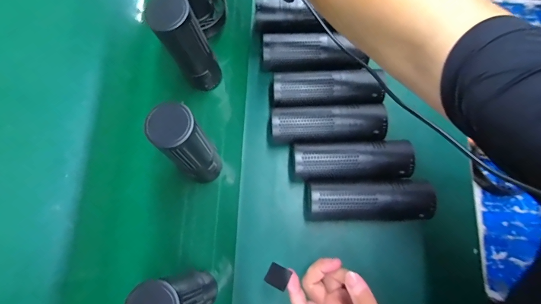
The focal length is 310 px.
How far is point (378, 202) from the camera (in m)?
0.399
